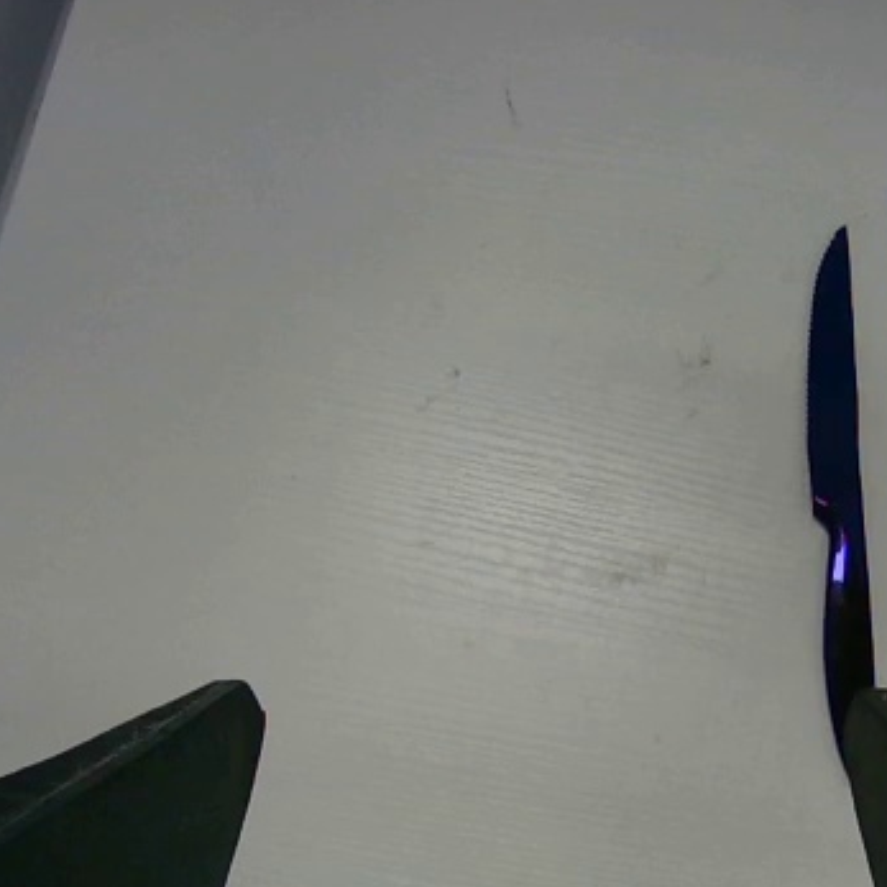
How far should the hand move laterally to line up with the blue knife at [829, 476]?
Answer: right by 0.094m
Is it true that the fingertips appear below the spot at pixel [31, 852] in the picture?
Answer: nope
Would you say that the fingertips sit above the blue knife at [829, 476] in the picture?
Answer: nope
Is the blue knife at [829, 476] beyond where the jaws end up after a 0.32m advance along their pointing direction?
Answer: nope
